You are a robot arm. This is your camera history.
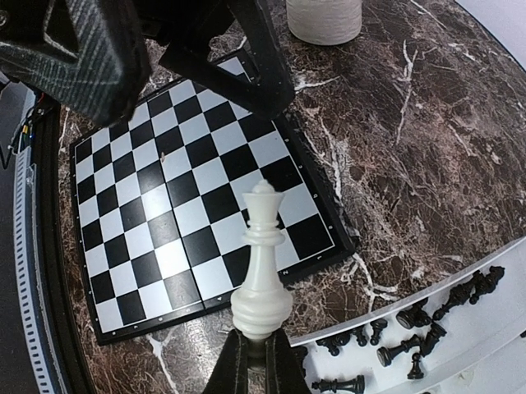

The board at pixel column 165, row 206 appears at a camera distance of 27.7 cm.
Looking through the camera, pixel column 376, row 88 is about 28.8 cm away.
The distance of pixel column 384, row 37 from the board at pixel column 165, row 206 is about 34.8 cm.
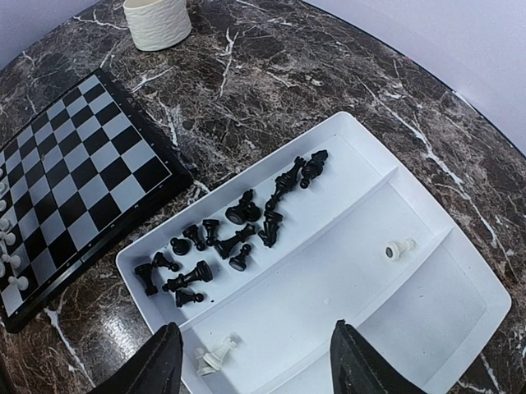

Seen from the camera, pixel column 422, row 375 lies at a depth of 18.9 cm.
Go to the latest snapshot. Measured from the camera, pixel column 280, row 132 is 30.8 cm away.
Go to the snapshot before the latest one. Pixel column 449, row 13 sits 30.3 cm from the camera.
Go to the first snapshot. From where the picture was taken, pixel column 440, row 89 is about 27.0 cm away.
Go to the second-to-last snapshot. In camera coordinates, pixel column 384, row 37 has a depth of 30.9 cm.
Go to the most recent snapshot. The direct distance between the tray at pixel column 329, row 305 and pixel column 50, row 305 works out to 28.6 cm.
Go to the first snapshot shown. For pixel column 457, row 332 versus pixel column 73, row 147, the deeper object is pixel column 73, row 147.
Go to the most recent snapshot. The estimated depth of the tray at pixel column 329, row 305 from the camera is 22.6 cm.
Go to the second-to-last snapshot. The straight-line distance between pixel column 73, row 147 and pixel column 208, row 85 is 33.4 cm.
